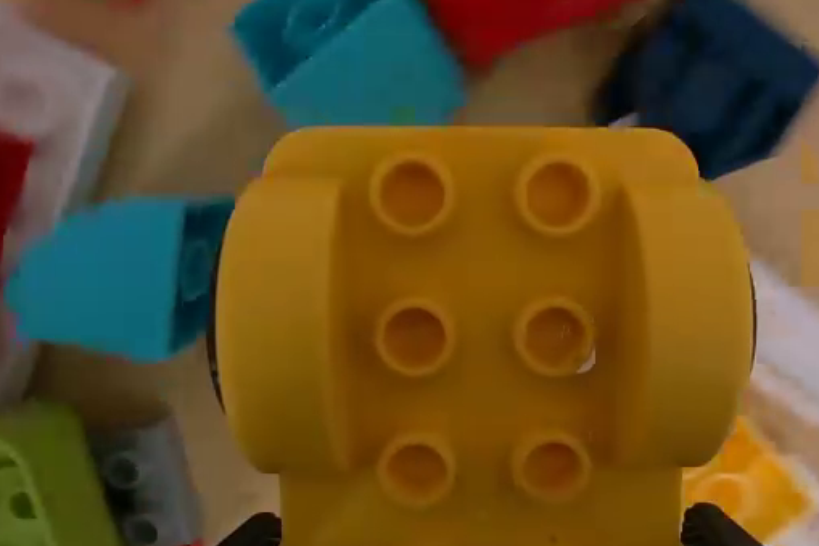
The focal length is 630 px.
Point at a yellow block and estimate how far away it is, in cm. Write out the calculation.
Location: (486, 329)
Endpoints: (227, 413), (734, 413)
Apparent size = 734 - 227 = 507 px
Actual size: about 5.4 cm
Distance = focal length * actual size / apparent size = 630 * 5.4 / 507 = 6.7 cm
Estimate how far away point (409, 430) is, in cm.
7.3
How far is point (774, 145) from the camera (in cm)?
11.6
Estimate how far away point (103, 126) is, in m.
0.136
